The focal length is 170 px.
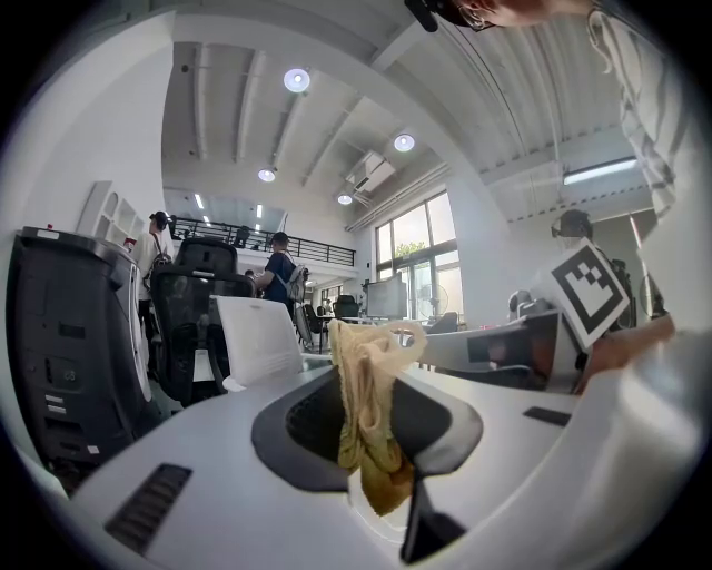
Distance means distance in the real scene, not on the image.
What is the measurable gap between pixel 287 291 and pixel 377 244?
5.58m

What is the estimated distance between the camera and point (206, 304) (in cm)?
60.4

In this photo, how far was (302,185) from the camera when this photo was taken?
6.22 metres

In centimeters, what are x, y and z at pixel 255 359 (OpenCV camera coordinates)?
(-44.5, 32.6, 62.3)

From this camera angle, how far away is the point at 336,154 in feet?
15.66

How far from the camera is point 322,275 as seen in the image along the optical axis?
6981 millimetres

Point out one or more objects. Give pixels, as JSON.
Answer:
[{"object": "cloth", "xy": [361, 366]}]

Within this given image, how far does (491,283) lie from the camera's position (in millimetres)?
3085

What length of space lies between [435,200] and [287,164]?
5353mm

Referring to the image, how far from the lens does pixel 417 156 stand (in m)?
4.40

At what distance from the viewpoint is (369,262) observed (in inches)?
256.66

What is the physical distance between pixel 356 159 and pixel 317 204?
2480 mm

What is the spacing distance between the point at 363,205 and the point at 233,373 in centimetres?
724.7

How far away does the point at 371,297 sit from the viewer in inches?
86.30

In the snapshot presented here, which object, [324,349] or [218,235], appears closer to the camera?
[324,349]

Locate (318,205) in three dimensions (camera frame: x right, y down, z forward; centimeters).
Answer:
(-169.6, -330.7, 665.1)

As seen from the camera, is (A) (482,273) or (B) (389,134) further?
(B) (389,134)

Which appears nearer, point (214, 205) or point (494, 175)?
point (494, 175)
